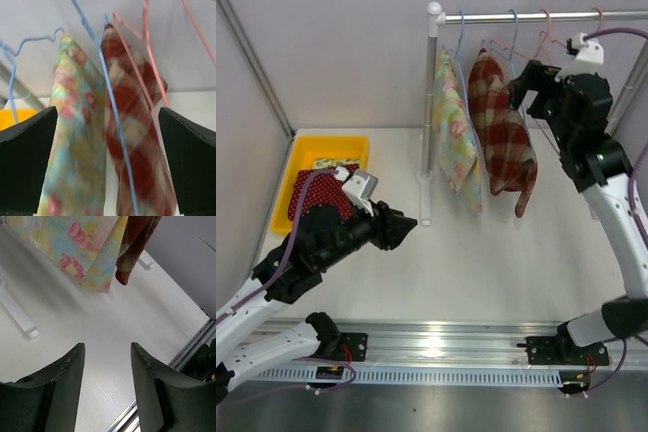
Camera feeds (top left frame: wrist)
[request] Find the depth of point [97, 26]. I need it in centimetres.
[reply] 43.1 cm
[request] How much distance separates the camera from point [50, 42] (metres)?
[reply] 0.500 m
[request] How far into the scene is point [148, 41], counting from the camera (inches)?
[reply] 17.5 in
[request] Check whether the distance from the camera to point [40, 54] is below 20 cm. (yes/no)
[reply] no
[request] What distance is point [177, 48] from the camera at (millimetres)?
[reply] 464 mm
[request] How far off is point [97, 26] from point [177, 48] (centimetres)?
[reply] 22.1 cm
